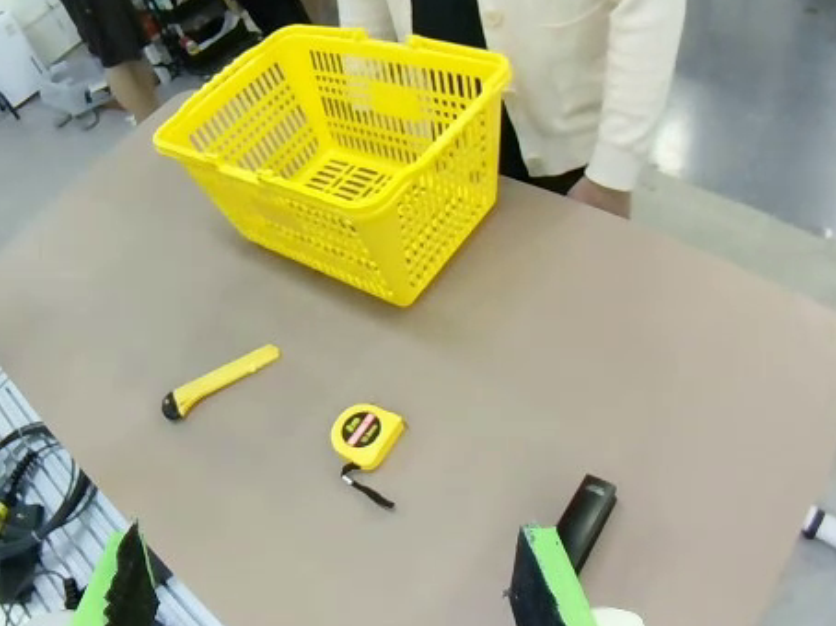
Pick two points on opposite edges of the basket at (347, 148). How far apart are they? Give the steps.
Physical size ≈ 27.4 cm
Edges: (287, 254), (380, 42)
Size in pixels = √((380 - 287)² + (254 - 42)²) = 232 px
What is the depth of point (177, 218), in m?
0.961
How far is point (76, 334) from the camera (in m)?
0.876
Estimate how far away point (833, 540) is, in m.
1.099
